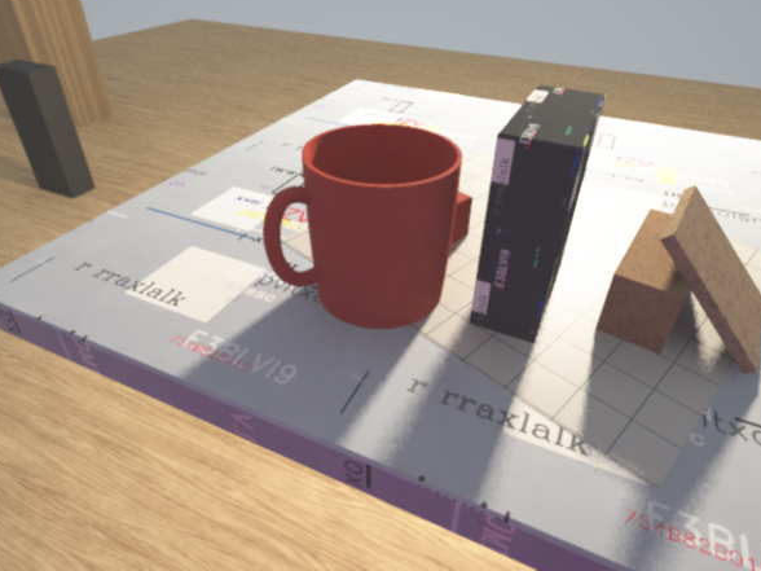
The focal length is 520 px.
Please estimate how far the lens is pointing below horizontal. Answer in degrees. Approximately 37°
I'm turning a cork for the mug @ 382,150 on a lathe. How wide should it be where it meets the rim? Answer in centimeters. Approximately 8.8 centimetres
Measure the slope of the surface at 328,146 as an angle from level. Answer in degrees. Approximately 90°
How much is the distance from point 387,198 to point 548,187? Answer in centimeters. Approximately 8.1 centimetres
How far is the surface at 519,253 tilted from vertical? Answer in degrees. Approximately 0°
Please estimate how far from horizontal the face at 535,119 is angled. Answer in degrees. Approximately 0°
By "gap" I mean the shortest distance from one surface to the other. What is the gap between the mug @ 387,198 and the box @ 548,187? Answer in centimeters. Approximately 2.1 centimetres
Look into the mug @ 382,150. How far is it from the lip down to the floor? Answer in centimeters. Approximately 9.6 centimetres
